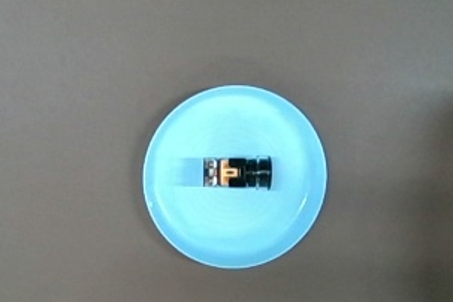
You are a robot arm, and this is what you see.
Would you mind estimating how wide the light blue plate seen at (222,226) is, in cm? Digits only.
18.6

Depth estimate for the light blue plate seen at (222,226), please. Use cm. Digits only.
60.6

